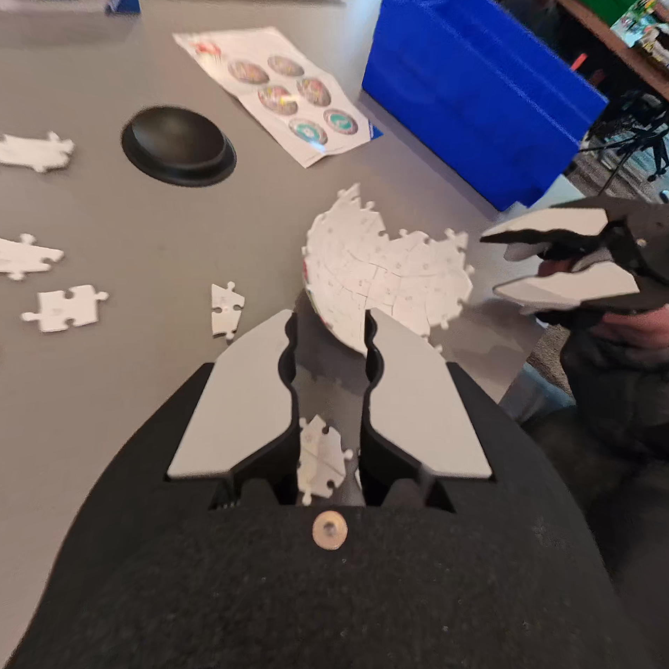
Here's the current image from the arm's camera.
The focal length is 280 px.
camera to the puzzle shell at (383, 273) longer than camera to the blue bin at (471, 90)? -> no
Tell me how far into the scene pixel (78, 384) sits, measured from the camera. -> approx. 166 mm
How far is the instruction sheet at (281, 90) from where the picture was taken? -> approx. 328 mm
